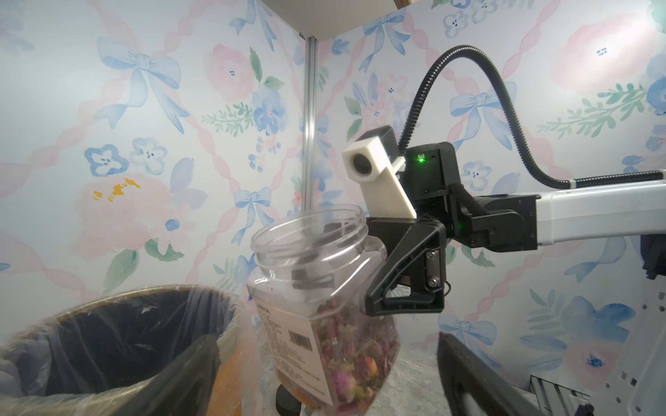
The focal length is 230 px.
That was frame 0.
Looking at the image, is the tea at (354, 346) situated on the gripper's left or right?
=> Right.
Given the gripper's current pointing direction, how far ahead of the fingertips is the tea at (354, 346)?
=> 37 millimetres.
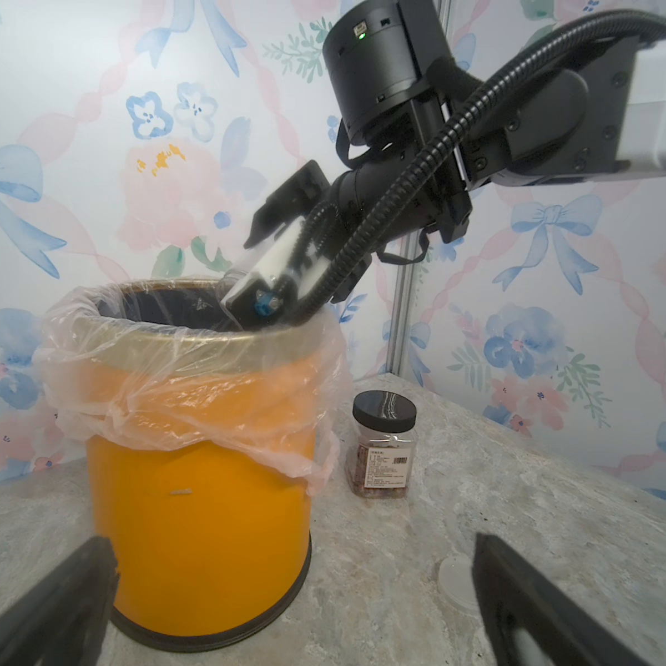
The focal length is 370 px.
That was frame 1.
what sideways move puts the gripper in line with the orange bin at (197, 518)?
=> 76 millimetres left.
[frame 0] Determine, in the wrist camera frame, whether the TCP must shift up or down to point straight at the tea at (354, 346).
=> Down.
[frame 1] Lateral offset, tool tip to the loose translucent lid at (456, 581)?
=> 170 millimetres right.
